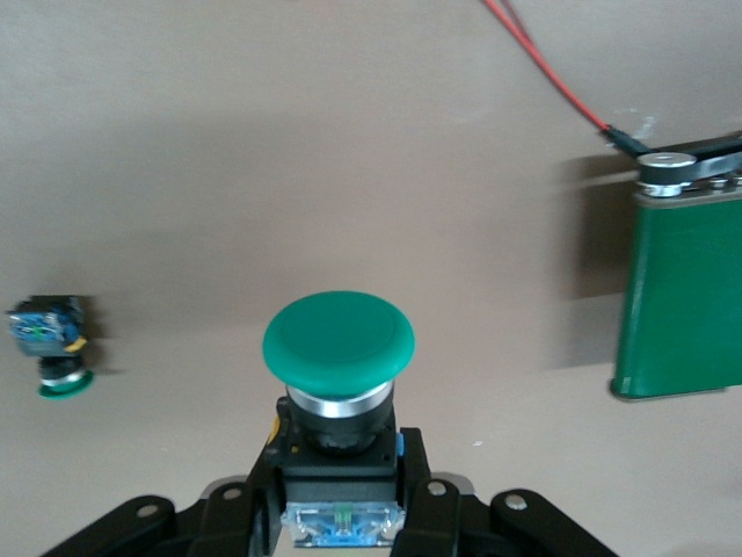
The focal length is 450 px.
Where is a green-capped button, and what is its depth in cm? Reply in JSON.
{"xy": [333, 342], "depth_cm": 10.8}
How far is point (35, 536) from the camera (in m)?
0.475
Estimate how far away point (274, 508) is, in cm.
12.9
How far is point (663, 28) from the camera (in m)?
0.283
